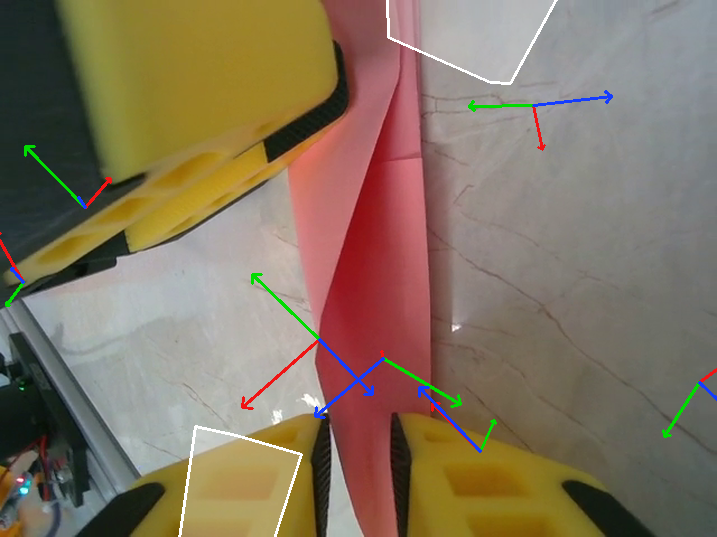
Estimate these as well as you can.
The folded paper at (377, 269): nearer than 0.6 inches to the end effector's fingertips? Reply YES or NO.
NO.
